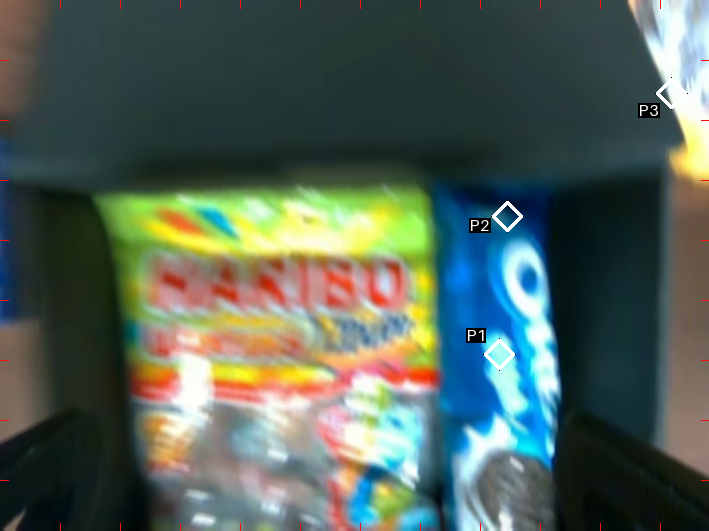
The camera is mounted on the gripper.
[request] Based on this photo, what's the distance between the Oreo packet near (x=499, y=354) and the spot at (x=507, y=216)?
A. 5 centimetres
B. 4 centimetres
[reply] A. 5 centimetres
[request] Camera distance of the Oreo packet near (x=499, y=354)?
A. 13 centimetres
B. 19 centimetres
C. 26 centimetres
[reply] B. 19 centimetres
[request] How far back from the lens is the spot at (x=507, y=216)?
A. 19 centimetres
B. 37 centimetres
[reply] A. 19 centimetres
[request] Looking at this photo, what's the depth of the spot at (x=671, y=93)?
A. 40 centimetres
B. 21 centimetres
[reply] B. 21 centimetres
